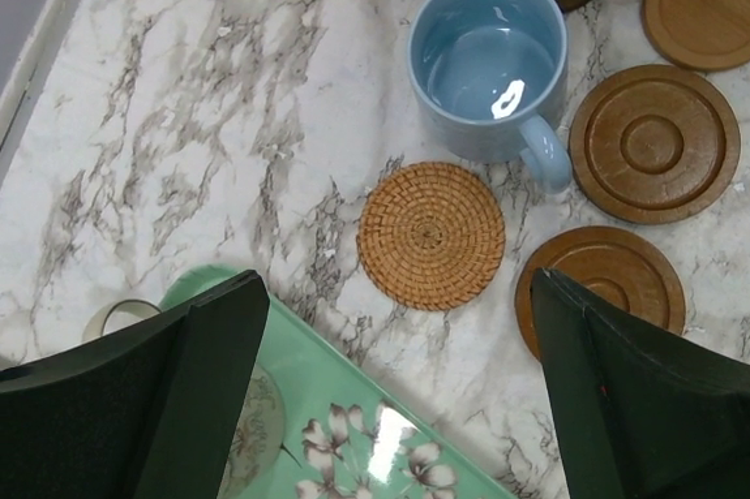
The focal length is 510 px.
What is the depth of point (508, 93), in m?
0.36
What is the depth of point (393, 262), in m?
0.37
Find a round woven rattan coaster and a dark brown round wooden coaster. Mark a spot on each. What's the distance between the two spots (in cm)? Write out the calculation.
Round woven rattan coaster: pixel (431, 240), depth ≈ 36.8 cm
Dark brown round wooden coaster: pixel (654, 145), depth ≈ 34.6 cm
Difference in the image plane ≈ 16.5 cm
Depth difference = 36.8 − 34.6 = 2.2 cm
Total distance = √(difference in the image plane² + depth difference²) = √(16.5² + 2.2²) = 16.6 cm
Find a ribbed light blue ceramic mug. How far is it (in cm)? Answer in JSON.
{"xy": [488, 41], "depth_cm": 34.8}
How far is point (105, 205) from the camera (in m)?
0.42
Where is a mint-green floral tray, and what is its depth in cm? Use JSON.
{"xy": [367, 461], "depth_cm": 36.5}
